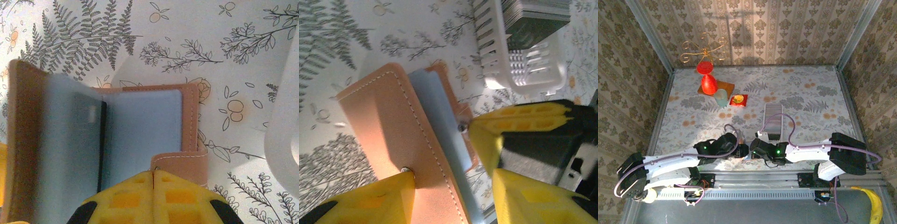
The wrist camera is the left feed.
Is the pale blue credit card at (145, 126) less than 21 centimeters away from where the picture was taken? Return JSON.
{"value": true}

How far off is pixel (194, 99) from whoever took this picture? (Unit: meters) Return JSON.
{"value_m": 0.119}

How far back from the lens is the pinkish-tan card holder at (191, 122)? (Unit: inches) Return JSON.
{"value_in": 4.6}

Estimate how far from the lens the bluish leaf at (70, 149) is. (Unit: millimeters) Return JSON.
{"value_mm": 100}

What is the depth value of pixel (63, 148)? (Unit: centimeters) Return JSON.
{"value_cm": 9.5}

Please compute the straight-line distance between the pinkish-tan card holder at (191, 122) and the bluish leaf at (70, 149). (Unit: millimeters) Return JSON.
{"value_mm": 74}

